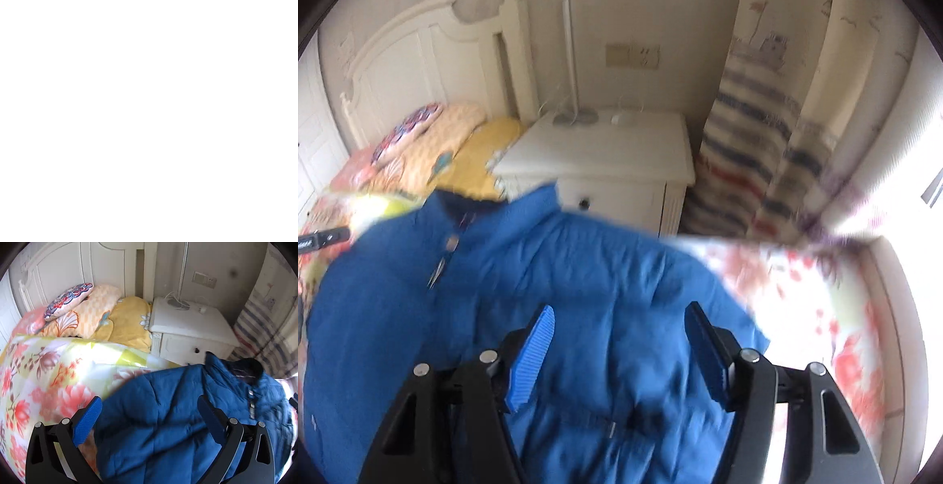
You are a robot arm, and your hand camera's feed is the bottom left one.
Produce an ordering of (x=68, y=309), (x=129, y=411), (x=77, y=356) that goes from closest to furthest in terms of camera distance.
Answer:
1. (x=129, y=411)
2. (x=77, y=356)
3. (x=68, y=309)

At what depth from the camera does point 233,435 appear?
0.048 metres

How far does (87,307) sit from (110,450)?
1.958 feet

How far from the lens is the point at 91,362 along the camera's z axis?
203 mm

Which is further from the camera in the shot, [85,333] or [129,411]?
[85,333]

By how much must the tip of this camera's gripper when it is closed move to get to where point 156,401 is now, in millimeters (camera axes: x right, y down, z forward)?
(9, 16, 28)

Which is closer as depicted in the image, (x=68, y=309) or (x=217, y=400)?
(x=217, y=400)

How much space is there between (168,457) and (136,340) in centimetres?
45.9

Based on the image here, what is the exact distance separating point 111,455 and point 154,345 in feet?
1.792

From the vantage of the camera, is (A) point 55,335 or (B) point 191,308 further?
(B) point 191,308

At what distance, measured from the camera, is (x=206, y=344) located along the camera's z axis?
554mm

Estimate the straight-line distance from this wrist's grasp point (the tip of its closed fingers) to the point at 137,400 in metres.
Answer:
0.036

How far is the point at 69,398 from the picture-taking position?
15.7 cm

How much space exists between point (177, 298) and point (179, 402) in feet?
2.398

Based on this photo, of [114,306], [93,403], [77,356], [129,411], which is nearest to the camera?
[93,403]

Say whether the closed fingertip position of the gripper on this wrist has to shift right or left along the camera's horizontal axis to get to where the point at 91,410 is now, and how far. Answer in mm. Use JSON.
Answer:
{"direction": "left", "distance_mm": 50}

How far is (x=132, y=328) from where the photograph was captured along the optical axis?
52.3 cm

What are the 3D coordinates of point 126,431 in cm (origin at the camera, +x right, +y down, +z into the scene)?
(-2.7, 7.7, 11.7)

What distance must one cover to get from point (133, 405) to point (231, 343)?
2.051 ft

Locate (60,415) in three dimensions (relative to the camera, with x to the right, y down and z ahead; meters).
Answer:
(-0.150, 0.083, 0.136)

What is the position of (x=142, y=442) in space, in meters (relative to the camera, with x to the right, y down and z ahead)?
(-0.008, 0.084, 0.106)

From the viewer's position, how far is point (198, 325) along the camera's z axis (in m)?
0.549

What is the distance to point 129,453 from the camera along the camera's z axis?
0.096 metres

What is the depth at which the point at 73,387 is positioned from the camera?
16.8cm

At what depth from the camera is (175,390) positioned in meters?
0.176

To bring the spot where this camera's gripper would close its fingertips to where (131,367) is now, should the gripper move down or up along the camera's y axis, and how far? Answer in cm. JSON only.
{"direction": "up", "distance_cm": 3.0}

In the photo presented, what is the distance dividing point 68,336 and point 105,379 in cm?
43.8
